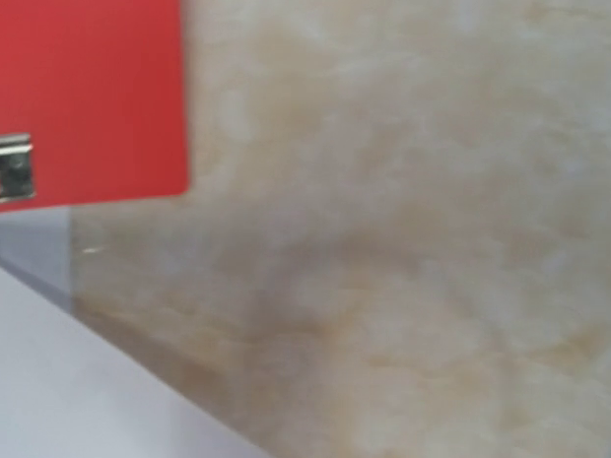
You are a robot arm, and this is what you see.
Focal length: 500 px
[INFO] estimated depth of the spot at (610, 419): 0.297 m
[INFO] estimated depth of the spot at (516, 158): 0.269 m
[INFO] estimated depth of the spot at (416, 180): 0.253 m
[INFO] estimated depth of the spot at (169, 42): 0.218 m
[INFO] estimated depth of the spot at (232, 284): 0.232 m
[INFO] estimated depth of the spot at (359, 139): 0.245 m
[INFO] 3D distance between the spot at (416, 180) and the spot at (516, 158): 0.066 m
